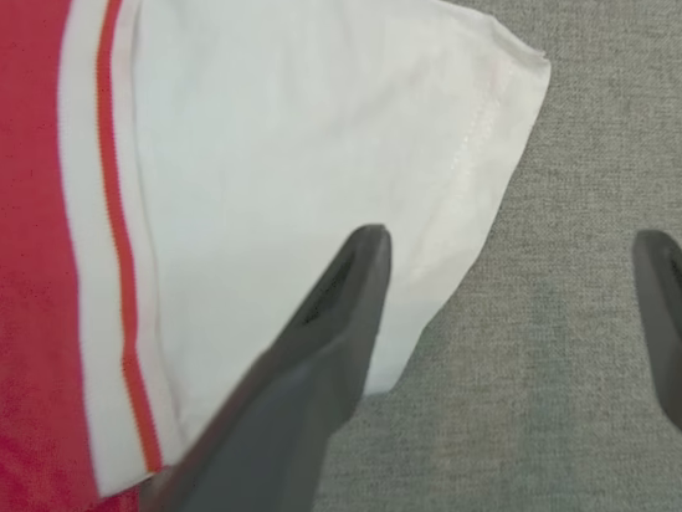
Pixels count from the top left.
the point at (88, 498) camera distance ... 16.2 cm
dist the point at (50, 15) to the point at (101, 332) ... 8.3 cm
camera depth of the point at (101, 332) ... 16.5 cm
